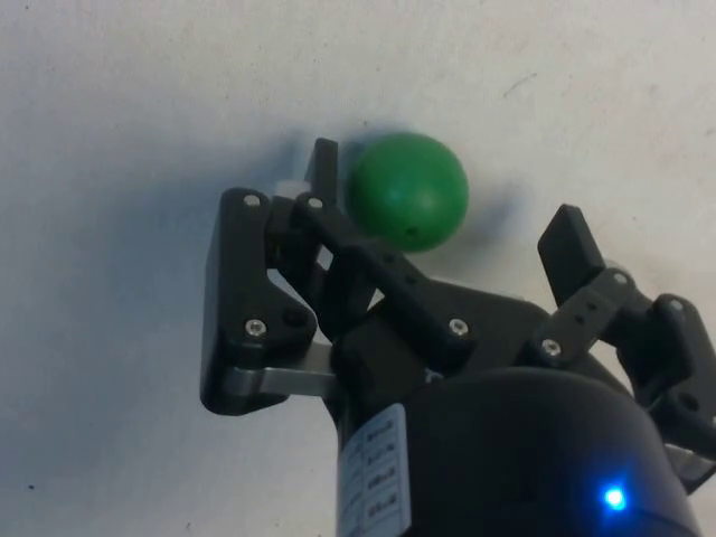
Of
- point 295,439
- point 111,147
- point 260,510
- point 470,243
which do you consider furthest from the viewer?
point 260,510

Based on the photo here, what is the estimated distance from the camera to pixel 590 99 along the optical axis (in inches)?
9.91

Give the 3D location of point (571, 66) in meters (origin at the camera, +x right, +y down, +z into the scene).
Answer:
(0.075, -0.076, 0.244)

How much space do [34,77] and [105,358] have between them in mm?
127

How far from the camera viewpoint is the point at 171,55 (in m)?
0.229

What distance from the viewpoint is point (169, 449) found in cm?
34.2

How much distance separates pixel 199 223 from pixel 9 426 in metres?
0.148

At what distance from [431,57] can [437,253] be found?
0.083 m

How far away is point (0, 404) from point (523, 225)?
0.247 metres

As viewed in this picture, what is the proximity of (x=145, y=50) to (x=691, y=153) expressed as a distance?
20.7 centimetres

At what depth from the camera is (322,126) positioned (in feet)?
0.815

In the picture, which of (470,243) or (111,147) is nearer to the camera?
(111,147)

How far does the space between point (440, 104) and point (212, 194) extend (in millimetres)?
92

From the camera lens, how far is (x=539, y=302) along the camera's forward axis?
0.306m

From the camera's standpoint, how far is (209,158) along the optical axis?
0.252 m

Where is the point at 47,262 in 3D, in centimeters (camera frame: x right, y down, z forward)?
(-12.4, -0.7, 27.2)

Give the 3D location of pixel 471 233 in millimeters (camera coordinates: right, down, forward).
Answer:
(46, -20, 282)

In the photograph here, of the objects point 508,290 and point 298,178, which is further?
point 508,290

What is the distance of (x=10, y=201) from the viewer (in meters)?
0.255

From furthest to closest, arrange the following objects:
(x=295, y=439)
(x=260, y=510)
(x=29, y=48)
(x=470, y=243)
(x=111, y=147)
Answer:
(x=260, y=510)
(x=295, y=439)
(x=470, y=243)
(x=111, y=147)
(x=29, y=48)

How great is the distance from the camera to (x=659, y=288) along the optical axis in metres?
0.309

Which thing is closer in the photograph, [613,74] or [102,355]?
[613,74]

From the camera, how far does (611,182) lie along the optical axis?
0.898 feet
